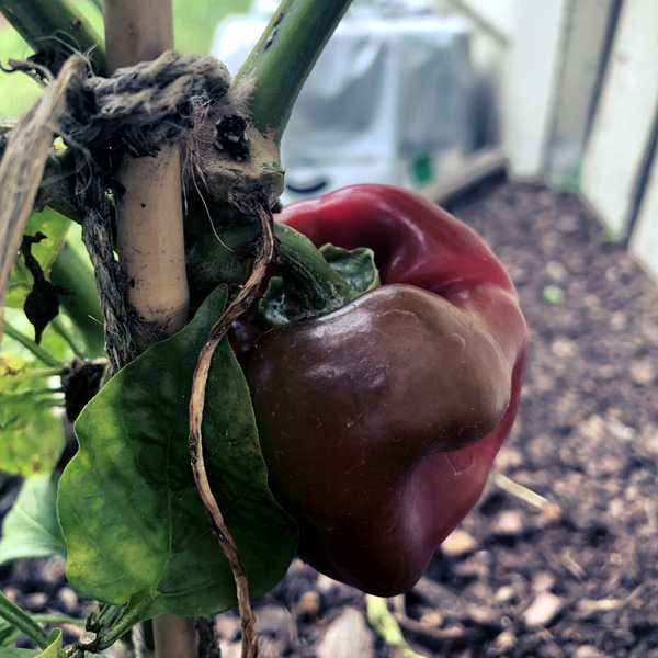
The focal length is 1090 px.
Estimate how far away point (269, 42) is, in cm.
21.7
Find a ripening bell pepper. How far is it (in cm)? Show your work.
Position in the image: (389, 389)
Edge pixels: (360, 587), (422, 199)
Apparent size = sqrt((422 - 360)^2 + (587 - 199)^2) = 393 px
True size ≈ 8.4 cm
Depth = focal length * true size / apparent size = 1090 * 8.4 / 393 = 23.3 cm
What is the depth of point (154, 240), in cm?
20.8
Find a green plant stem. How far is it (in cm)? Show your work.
Position in the image: (242, 246)
Edge pixels: (195, 244), (344, 282)
Apparent size = sqrt((344 - 195)^2 + (282 - 244)^2) = 154 px
True size ≈ 3.2 cm
Depth = focal length * true size / apparent size = 1090 * 3.2 / 154 = 22.6 cm
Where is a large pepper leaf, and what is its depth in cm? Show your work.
Position in the image: (160, 494)
Edge pixels: (160, 612), (216, 290)
Apparent size = sqrt((216 - 160)^2 + (612 - 290)^2) = 327 px
True size ≈ 6.6 cm
Depth = focal length * true size / apparent size = 1090 * 6.6 / 327 = 22.0 cm
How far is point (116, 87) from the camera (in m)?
0.186
